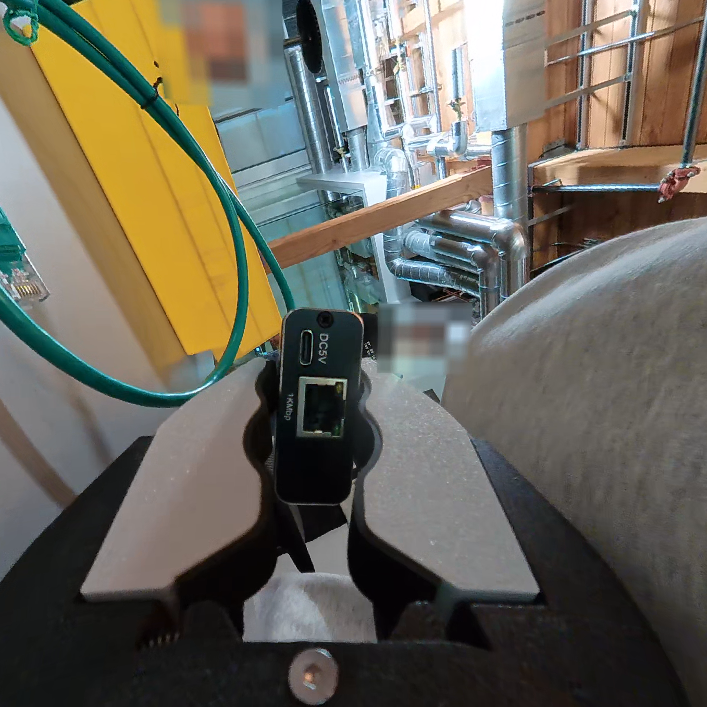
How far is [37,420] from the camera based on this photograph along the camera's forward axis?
4.51 inches

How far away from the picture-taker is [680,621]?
73 millimetres

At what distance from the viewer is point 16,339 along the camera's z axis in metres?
0.122

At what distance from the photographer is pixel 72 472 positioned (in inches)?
4.76

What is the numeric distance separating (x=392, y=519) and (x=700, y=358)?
0.233 feet

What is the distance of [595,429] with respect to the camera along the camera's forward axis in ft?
0.319

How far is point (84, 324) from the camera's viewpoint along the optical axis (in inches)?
7.09

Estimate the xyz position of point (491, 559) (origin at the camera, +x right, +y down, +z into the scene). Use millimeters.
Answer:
(21, 33, 67)

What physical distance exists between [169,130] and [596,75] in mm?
3632

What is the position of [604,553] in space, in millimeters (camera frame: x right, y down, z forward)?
(49, 40, 84)

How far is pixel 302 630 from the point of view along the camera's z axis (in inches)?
7.62

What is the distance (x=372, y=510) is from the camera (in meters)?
0.074

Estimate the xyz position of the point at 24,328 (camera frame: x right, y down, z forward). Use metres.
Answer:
(-0.088, -0.006, 0.106)

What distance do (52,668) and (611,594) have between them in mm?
79

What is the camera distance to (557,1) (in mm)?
2993

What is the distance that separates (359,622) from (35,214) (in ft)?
0.796
